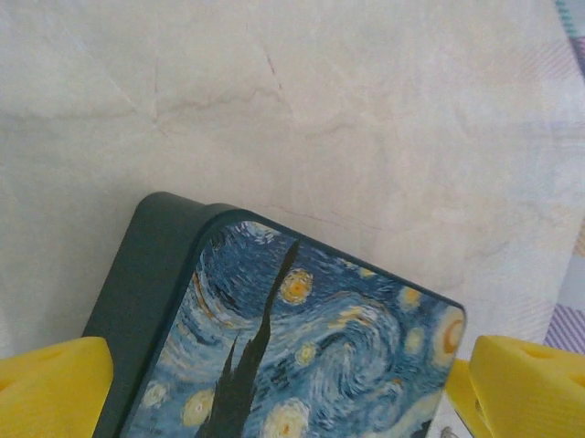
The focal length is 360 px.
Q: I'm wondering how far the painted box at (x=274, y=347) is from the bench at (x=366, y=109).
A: 171 mm
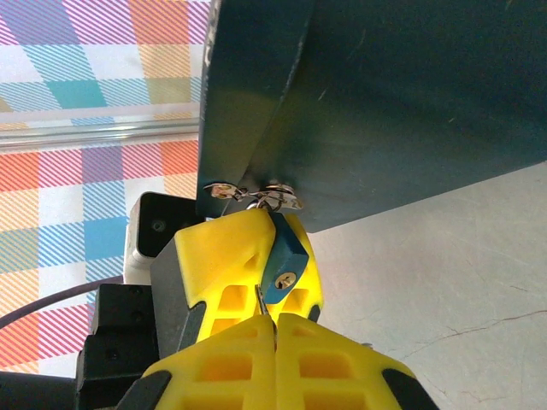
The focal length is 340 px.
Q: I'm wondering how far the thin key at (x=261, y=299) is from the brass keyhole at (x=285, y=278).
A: 12 mm
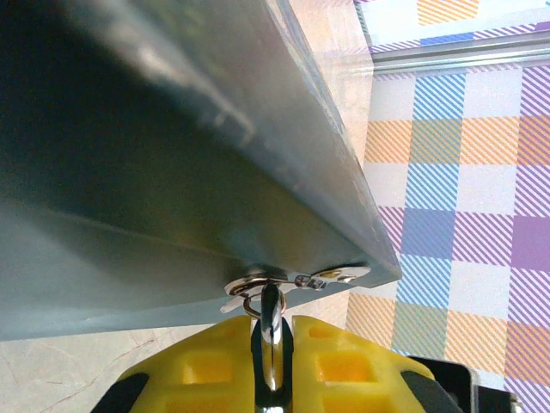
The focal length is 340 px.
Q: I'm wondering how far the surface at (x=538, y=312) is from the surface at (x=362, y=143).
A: 395 mm
